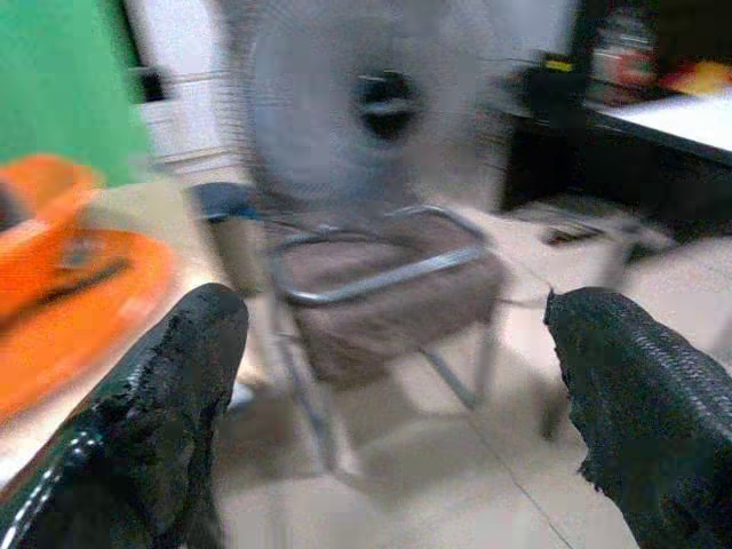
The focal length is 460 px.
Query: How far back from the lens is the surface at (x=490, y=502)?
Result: around 83.4 centimeters
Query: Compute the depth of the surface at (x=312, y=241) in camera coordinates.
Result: around 86.7 centimeters
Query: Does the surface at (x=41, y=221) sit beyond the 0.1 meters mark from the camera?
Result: yes
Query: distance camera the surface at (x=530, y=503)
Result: around 82.9 centimeters
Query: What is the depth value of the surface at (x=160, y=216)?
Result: around 39.9 centimeters
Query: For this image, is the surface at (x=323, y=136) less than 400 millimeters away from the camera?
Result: no
